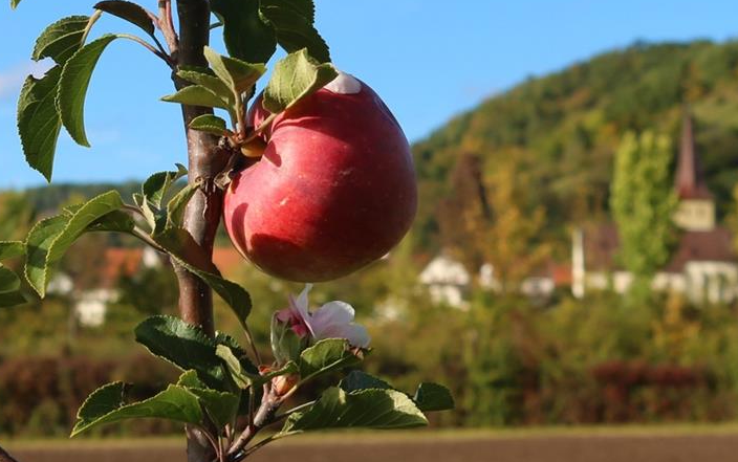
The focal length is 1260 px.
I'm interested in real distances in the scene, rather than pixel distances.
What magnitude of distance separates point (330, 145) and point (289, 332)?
0.17 meters

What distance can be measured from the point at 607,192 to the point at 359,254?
7530 centimetres

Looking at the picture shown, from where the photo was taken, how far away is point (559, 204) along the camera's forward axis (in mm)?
68121

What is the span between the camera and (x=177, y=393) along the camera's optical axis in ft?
3.10

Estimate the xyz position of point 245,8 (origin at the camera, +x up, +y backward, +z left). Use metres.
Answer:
(0.21, -1.19, 0.12)

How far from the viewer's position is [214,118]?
1.02 m

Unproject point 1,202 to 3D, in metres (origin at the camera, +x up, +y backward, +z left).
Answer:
(0.69, -30.34, 8.95)

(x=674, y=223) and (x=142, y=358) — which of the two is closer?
(x=142, y=358)

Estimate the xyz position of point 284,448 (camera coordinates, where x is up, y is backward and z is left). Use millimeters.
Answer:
(-3498, -20229, 1357)

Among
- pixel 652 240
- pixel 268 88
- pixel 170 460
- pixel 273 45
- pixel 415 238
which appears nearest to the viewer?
pixel 268 88

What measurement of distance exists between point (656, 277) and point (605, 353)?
25.8 m

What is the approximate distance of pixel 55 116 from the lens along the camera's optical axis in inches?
47.4

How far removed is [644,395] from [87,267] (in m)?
12.8

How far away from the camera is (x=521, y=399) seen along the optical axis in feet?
75.8

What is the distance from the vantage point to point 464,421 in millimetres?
22724

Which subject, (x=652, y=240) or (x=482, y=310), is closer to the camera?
(x=482, y=310)

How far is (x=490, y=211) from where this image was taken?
34.0m

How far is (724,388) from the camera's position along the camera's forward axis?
23.6 meters

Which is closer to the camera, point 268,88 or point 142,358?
point 268,88

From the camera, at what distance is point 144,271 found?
2762cm

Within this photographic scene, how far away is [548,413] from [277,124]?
887 inches

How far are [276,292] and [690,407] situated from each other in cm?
810

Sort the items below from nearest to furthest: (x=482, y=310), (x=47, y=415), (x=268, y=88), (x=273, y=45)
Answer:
(x=268, y=88) → (x=273, y=45) → (x=47, y=415) → (x=482, y=310)
